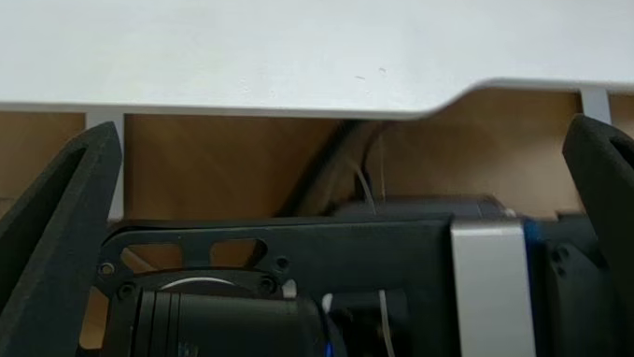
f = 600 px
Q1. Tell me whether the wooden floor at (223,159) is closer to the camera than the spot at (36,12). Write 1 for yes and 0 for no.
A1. 0

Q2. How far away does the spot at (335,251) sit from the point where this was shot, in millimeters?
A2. approximately 356 millimeters

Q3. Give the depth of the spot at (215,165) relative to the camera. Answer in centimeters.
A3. approximately 91.0 centimeters

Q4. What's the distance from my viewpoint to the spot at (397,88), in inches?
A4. approximately 15.2 inches

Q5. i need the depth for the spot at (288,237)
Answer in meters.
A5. approximately 0.350 meters

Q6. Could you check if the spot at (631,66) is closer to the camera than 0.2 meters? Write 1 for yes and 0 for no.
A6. 0

